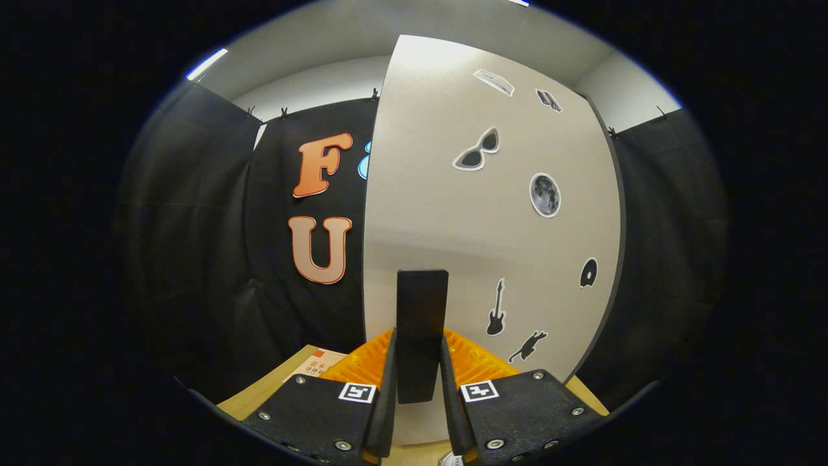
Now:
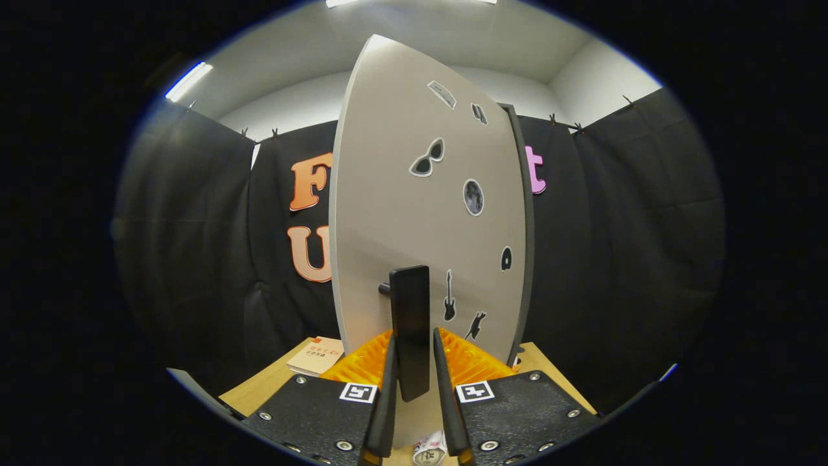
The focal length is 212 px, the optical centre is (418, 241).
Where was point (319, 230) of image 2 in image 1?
[327, 222]
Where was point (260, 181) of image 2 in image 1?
[262, 163]
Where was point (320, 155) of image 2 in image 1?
[334, 136]
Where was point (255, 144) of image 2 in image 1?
[261, 123]
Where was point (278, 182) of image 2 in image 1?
[283, 164]
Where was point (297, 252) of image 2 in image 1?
[298, 247]
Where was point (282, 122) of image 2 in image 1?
[293, 100]
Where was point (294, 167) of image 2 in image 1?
[302, 148]
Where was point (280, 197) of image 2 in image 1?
[283, 182]
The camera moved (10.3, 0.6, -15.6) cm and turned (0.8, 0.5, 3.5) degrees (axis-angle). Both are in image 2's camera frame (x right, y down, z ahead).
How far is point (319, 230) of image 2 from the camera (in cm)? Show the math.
Match in image 1: (327, 222)
Lens distortion: small
With the camera's turn undone = (327, 222) rotated by (-0.8, -0.5, -3.5) degrees = (324, 231)
Disparity in x = 324 − 319 = 5 px, too small to triangulate
Depth by eye ≈ 91.7 cm
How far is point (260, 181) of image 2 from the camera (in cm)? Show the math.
Match in image 1: (262, 163)
Lens distortion: too large to triangulate
Depth by eye ≈ 91.4 cm
